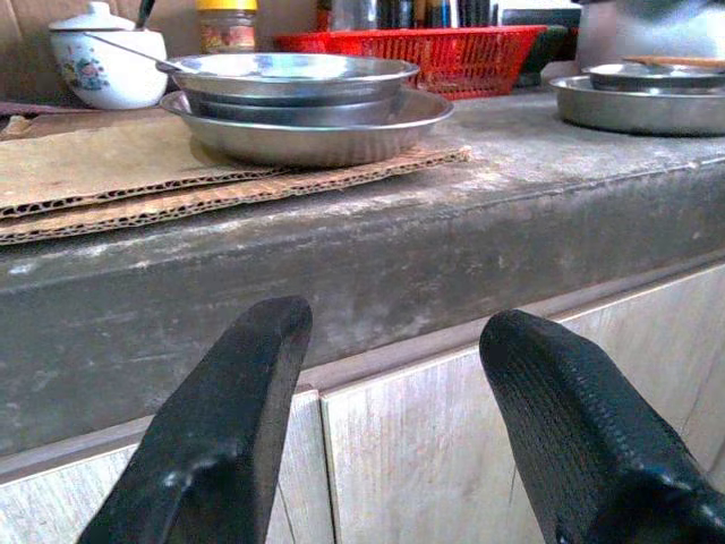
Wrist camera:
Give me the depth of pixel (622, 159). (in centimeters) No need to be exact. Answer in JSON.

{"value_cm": 30}

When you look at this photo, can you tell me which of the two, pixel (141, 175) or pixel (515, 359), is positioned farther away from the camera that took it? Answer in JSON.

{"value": "pixel (141, 175)"}

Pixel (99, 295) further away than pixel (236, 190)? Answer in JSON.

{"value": false}

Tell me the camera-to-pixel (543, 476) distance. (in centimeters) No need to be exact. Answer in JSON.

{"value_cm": 8}

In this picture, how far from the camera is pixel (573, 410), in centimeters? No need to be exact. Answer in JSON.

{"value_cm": 7}

